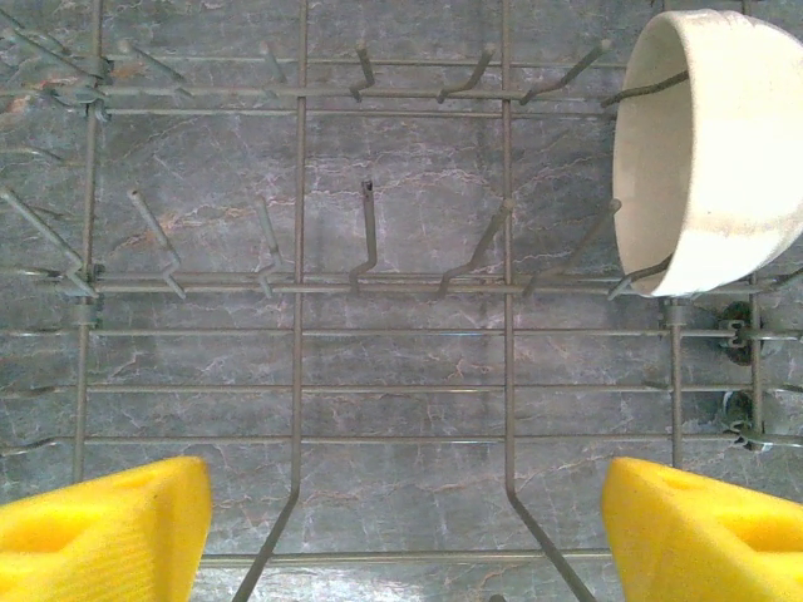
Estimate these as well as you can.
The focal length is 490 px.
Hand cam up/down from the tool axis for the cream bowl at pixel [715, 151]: Up.
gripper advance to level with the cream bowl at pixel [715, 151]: 9.2cm.
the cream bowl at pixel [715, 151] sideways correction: Right: 9.9cm.
